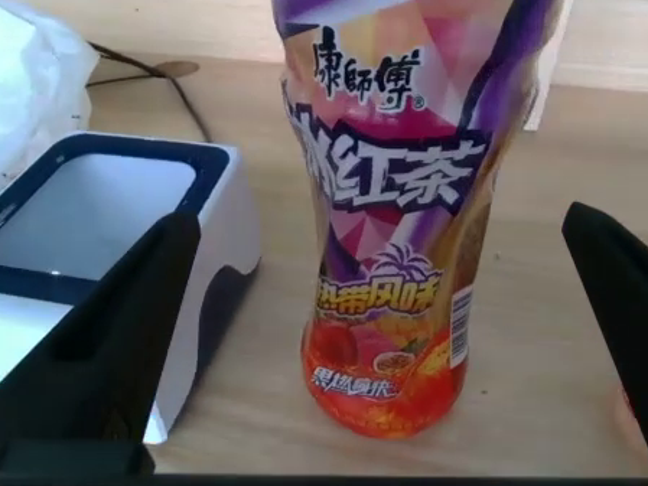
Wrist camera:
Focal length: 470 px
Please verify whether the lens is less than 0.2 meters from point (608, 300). yep
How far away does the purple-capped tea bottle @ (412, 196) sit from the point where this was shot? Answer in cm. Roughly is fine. roughly 11 centimeters
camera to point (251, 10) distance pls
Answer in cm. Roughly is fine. roughly 45 centimeters
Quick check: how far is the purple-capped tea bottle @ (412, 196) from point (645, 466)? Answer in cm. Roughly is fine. roughly 15 centimeters
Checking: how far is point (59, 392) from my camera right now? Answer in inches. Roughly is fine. roughly 3 inches
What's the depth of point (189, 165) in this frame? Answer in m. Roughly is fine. roughly 0.21 meters
